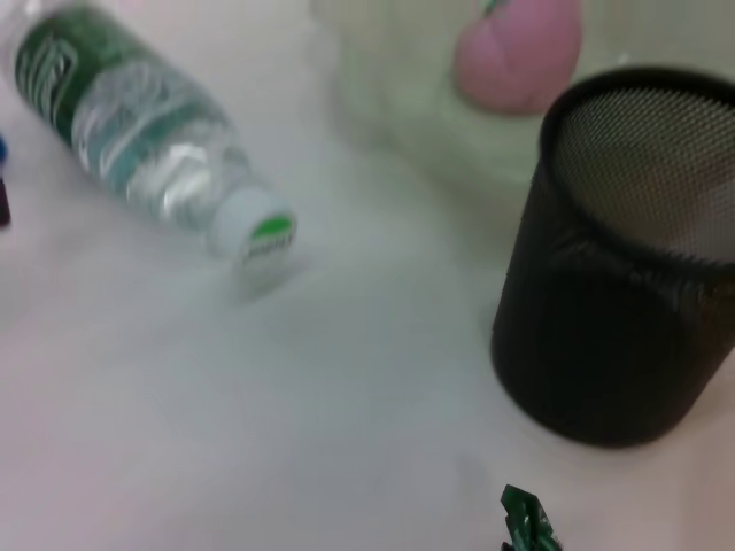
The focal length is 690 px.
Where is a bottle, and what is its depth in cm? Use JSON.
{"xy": [148, 137], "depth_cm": 28.5}
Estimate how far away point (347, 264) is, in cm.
31.0
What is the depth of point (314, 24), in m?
0.42
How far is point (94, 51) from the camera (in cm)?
30.0
